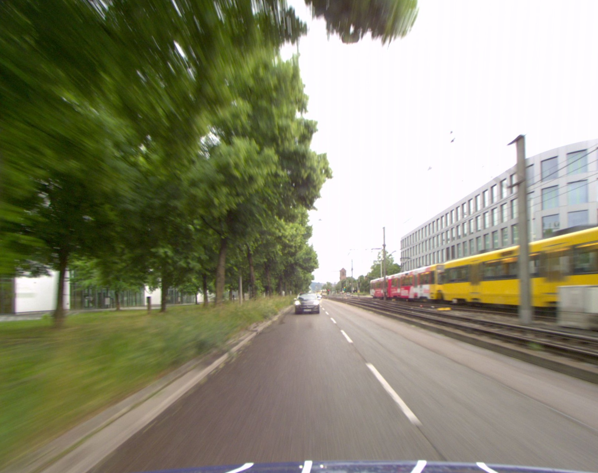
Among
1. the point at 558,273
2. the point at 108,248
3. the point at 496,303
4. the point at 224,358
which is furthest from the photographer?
the point at 496,303

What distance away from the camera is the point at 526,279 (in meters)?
12.6

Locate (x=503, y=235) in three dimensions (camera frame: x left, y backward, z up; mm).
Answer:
(-30166, -49424, -30)

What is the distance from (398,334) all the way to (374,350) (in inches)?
126

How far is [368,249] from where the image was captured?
160 feet

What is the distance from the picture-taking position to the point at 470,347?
837 cm

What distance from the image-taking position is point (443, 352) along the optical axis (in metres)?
8.00

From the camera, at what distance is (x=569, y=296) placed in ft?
34.9

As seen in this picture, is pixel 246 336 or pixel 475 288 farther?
pixel 475 288

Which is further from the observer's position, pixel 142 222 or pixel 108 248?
pixel 108 248

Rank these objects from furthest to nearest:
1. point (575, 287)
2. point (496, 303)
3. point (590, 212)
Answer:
1. point (590, 212)
2. point (496, 303)
3. point (575, 287)

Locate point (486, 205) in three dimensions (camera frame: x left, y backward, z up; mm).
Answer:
(-30408, -55181, 4751)

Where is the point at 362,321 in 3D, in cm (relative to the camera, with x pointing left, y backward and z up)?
(-325, -1652, -431)

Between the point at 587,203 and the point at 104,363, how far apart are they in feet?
164

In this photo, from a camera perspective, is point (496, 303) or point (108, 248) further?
point (496, 303)

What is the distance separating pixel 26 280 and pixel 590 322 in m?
47.0

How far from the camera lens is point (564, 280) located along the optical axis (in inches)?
517

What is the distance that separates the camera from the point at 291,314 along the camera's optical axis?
2285 cm

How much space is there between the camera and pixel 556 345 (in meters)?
8.19

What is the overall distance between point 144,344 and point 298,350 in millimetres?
4479

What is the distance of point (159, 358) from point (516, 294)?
1691 centimetres

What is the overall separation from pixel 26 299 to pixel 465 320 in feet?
142

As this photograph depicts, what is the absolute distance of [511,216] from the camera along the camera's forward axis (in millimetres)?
47571
